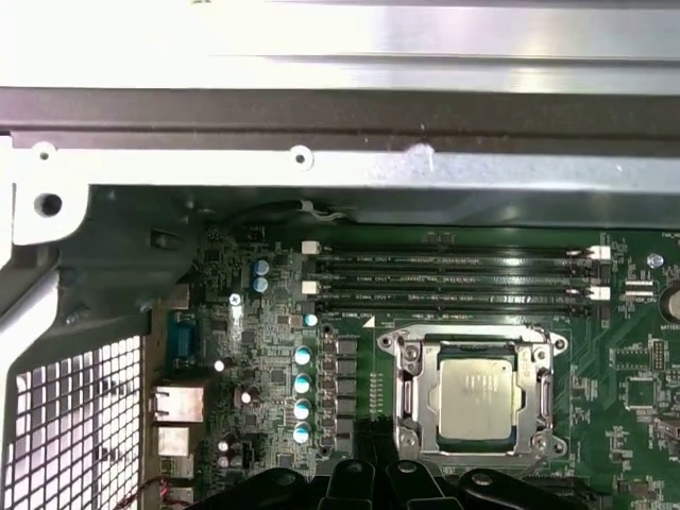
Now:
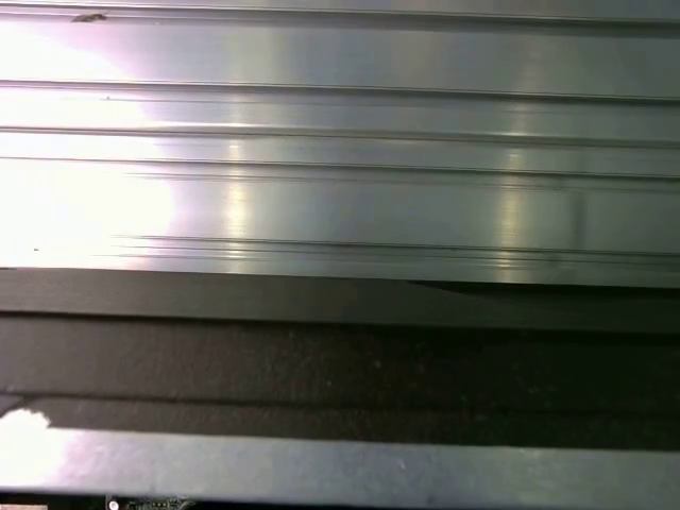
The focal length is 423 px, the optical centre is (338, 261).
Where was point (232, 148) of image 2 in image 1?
hidden
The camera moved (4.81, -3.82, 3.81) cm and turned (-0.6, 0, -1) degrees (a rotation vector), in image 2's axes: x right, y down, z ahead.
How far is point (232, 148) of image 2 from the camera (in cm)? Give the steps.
Same point in image 1: hidden, so can't triangulate
Depth ≈ 22.6 cm
